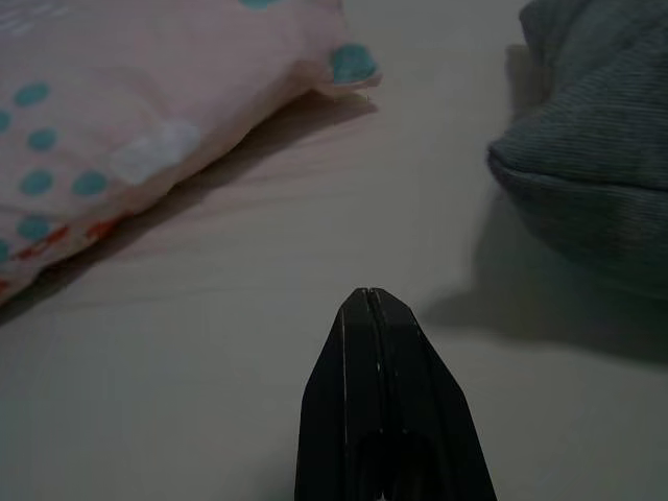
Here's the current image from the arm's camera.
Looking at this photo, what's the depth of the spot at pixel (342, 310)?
0.094 m
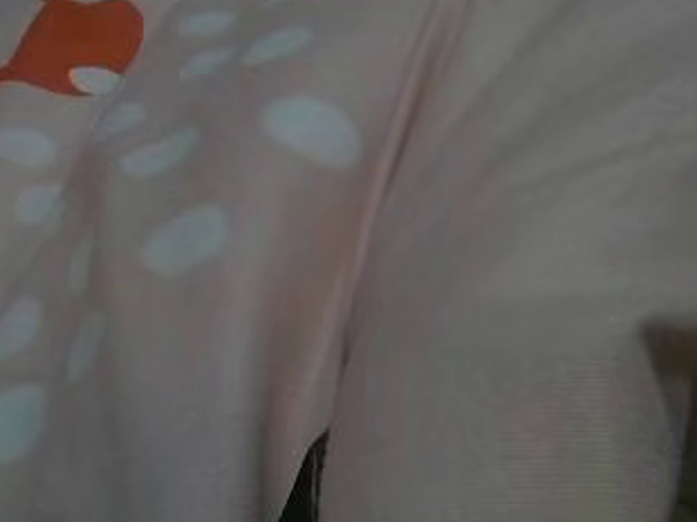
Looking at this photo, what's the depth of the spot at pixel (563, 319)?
0.074 m
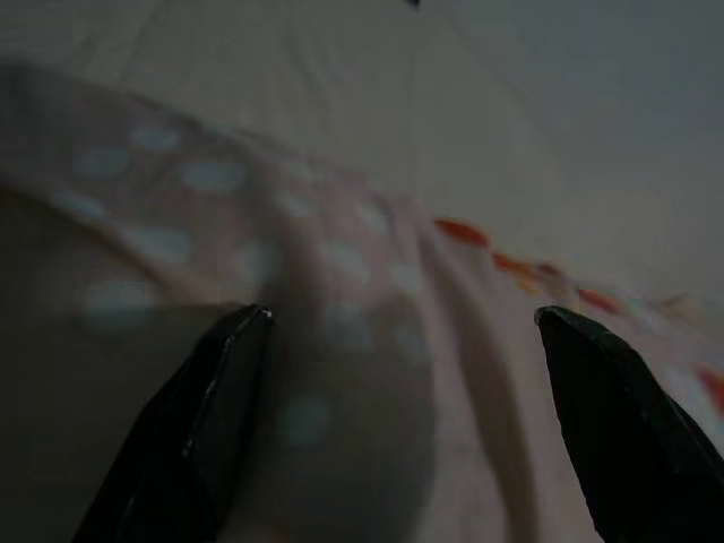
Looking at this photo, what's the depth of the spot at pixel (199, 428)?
0.069 m
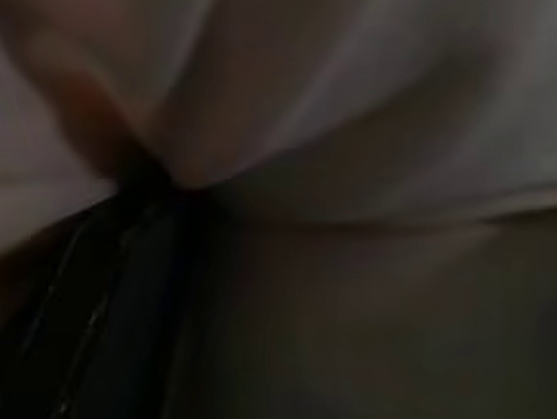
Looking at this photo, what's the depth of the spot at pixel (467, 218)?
0.093 m
